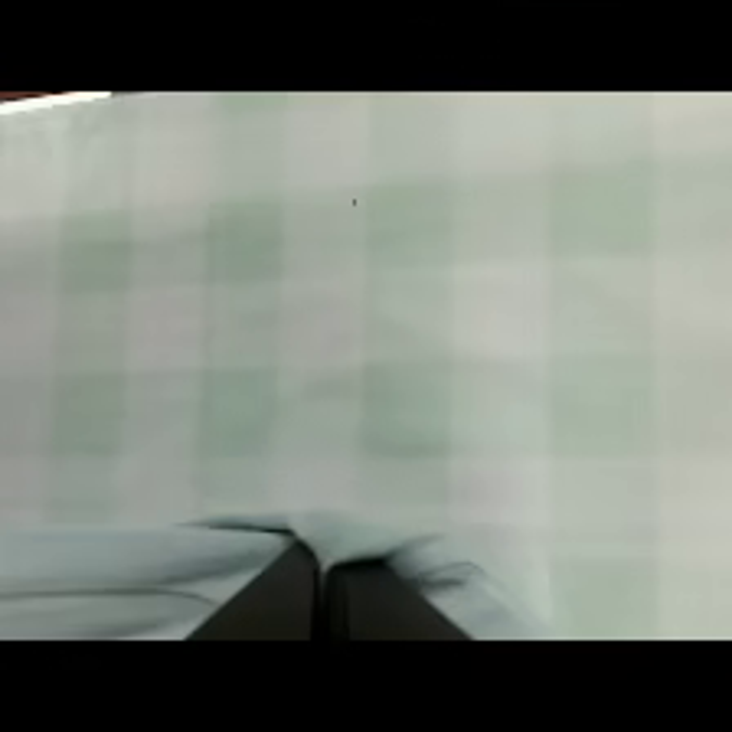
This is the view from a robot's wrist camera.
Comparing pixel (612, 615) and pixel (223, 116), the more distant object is pixel (223, 116).
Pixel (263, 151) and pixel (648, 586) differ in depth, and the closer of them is pixel (648, 586).
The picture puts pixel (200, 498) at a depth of 33 cm.
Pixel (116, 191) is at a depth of 35 cm.
